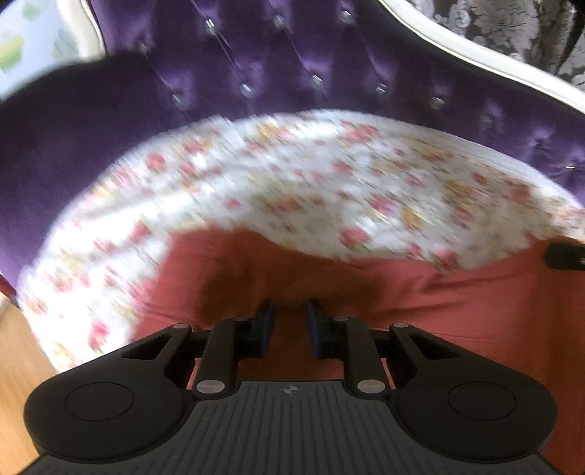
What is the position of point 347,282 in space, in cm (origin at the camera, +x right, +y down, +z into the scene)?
(3.3, 2.4, 15.5)

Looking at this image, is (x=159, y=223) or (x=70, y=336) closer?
(x=70, y=336)

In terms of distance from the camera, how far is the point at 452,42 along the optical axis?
0.939ft

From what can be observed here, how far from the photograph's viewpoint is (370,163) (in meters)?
0.30

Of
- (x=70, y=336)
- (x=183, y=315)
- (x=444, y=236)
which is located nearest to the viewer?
(x=183, y=315)

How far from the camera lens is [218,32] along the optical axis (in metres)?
0.30

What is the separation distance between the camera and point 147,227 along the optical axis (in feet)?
0.76

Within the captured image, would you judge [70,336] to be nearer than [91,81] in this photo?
Yes

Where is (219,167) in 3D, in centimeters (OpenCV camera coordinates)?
(-8.0, -8.4, 29.1)

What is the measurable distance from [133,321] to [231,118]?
34.1 cm

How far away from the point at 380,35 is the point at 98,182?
17.40 inches

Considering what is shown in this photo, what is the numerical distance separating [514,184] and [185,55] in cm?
51.4

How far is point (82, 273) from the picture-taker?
0.650 feet

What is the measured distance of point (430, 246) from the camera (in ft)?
0.73

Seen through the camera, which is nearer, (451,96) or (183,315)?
(183,315)

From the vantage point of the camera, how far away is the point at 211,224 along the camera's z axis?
23.6cm

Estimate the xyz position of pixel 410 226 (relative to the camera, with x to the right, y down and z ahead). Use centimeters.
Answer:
(11.3, -1.5, 23.7)

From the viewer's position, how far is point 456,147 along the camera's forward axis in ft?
1.08

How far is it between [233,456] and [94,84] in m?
0.41

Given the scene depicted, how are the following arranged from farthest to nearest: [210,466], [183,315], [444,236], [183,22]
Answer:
[183,22]
[444,236]
[183,315]
[210,466]

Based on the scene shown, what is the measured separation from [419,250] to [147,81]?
409 mm

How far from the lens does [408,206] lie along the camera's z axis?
255 mm

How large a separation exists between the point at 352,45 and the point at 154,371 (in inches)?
17.33
